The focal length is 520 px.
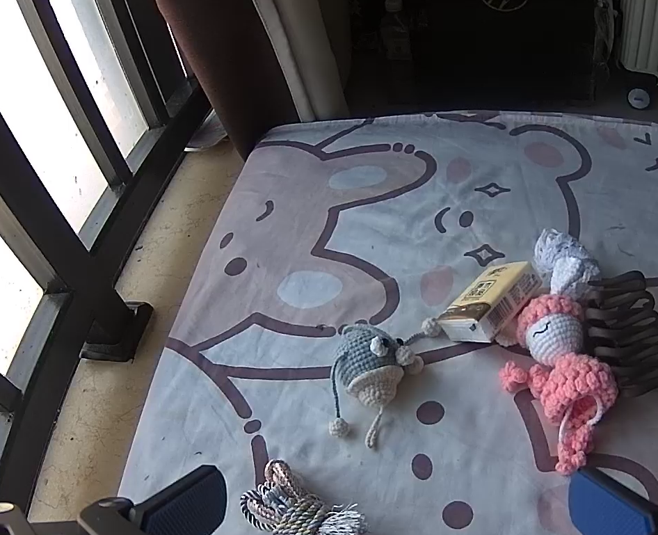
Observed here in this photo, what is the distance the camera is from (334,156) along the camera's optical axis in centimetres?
63.4

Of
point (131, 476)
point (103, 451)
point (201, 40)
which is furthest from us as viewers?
point (201, 40)

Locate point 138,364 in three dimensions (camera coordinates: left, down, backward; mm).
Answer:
(220, 104, -555)

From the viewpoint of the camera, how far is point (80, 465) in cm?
47.8

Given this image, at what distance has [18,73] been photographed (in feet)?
1.447

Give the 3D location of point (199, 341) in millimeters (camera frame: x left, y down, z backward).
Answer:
(125, 69, -487)

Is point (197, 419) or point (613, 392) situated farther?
point (197, 419)

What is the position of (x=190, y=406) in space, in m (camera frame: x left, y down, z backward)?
(0.124, 0.119, -0.436)

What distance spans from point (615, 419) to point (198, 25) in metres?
0.580

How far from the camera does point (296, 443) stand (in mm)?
386

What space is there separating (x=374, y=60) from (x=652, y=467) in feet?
3.103

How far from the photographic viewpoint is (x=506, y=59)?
872 millimetres

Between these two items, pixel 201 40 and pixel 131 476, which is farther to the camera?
pixel 201 40

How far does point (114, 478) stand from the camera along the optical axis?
0.461m

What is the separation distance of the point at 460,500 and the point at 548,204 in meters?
0.327

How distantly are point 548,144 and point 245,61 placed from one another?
38.1 cm

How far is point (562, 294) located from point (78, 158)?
53.3 centimetres

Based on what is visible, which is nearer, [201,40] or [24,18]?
[24,18]

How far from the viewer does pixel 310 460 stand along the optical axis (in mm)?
373

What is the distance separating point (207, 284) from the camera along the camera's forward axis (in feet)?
1.765

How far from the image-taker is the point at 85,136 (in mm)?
553

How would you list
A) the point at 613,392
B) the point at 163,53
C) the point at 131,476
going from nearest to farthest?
the point at 613,392, the point at 131,476, the point at 163,53

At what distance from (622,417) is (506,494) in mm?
112
